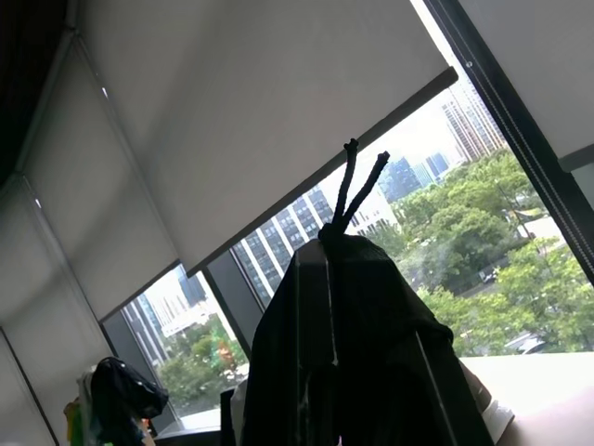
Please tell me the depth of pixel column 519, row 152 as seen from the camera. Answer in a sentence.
I'd estimate 0.521 m.
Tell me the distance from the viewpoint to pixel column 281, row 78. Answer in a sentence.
It's roughly 0.784 m from the lens.
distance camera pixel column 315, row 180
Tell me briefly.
Close to 0.783 m.
